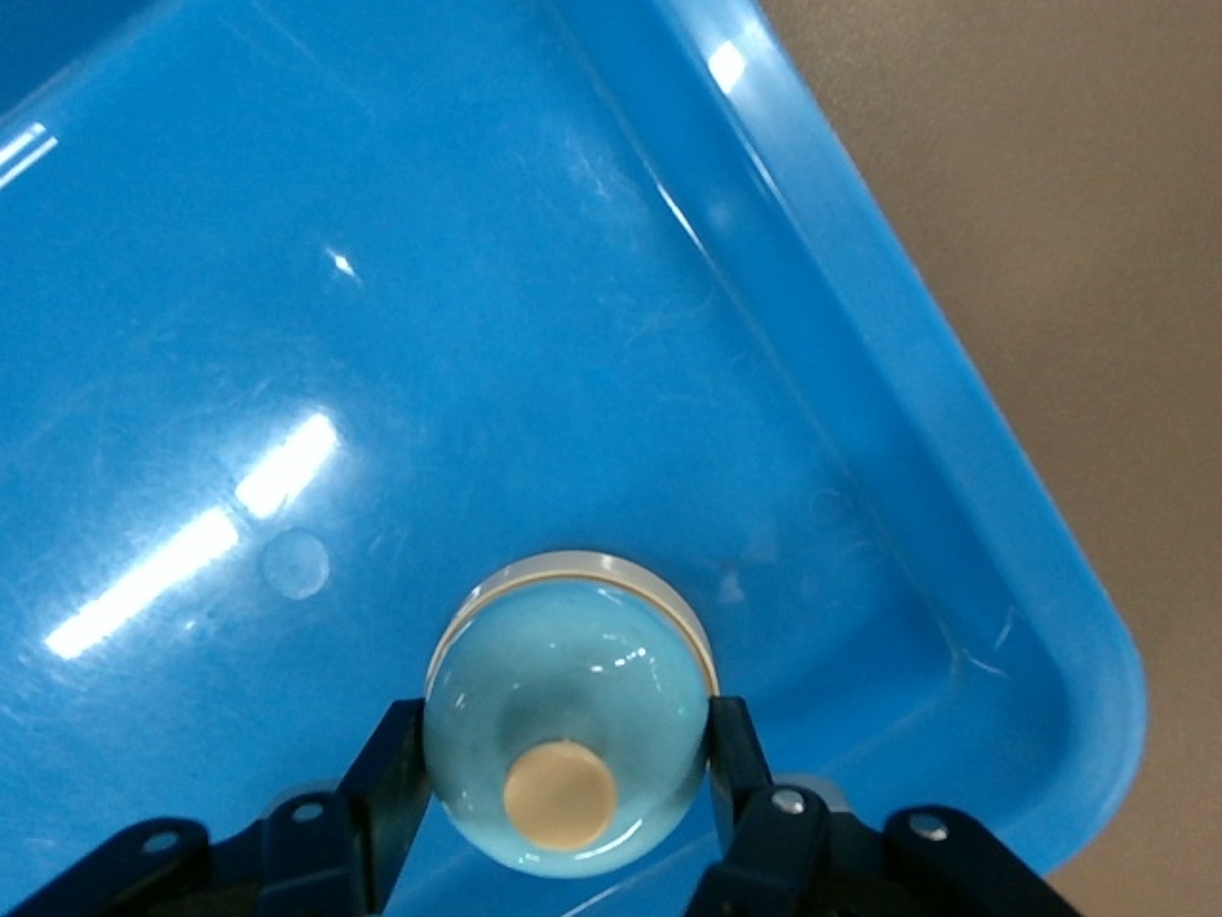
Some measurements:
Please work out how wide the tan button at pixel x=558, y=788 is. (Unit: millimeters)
About 20 millimeters, judging by the image.

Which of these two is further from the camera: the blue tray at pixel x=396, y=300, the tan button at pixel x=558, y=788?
The farther one is the blue tray.

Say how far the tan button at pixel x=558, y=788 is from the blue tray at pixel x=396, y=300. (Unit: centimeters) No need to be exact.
Approximately 10 centimeters.

